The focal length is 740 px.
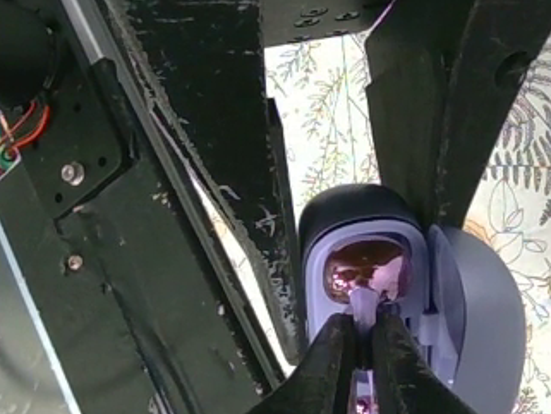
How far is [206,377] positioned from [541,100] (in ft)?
0.77

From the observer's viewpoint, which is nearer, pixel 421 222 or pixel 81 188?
pixel 421 222

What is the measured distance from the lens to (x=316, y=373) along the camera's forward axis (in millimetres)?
107

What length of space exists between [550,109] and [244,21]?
0.870 ft

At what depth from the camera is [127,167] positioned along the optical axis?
45.9 cm

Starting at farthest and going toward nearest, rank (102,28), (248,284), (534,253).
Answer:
1. (102,28)
2. (248,284)
3. (534,253)

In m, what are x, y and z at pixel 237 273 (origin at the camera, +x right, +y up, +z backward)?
(-0.020, -0.038, -0.420)

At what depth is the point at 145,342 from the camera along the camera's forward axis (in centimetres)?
44.4

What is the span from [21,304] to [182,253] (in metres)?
0.13

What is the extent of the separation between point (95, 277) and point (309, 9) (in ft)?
1.09

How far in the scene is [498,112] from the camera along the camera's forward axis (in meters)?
0.14

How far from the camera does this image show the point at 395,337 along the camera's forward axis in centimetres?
12.3

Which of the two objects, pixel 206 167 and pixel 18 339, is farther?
pixel 18 339

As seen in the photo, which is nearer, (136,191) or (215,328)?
(215,328)

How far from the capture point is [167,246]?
1.451ft

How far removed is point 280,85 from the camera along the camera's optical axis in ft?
1.35

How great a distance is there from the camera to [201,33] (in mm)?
110

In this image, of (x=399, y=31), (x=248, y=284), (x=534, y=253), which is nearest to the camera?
(x=399, y=31)

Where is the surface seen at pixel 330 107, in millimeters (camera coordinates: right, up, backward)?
(30, 52, -396)

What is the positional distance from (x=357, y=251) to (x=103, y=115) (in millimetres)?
340

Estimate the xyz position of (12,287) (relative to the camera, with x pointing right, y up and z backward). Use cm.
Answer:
(-16.8, -5.3, -50.4)

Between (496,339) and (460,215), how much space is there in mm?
29

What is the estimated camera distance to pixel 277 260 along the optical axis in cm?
15.6
